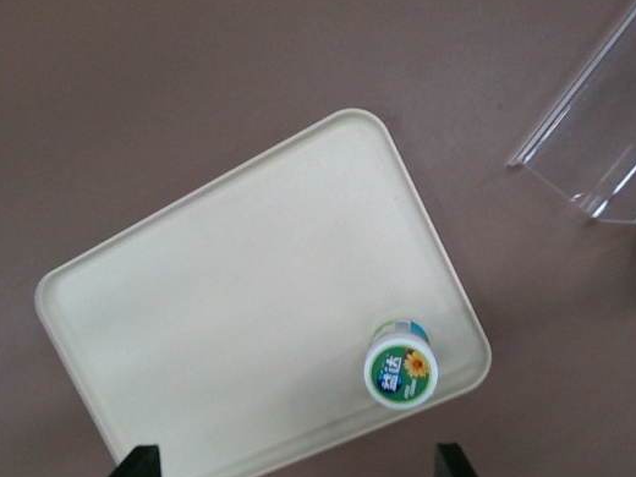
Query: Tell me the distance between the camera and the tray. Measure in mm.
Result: The z-distance from the camera to the tray is 427 millimeters.
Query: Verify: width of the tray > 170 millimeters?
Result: yes
